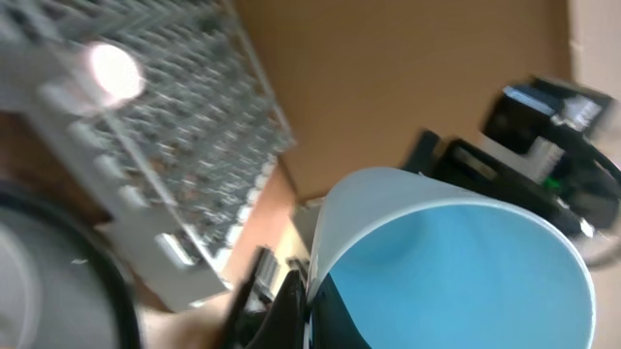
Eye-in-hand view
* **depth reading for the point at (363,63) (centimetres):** 76.7
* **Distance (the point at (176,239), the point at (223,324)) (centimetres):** 22.4
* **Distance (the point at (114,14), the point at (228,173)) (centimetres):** 29.9
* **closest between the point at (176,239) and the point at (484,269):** point at (484,269)
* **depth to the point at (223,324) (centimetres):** 52.8
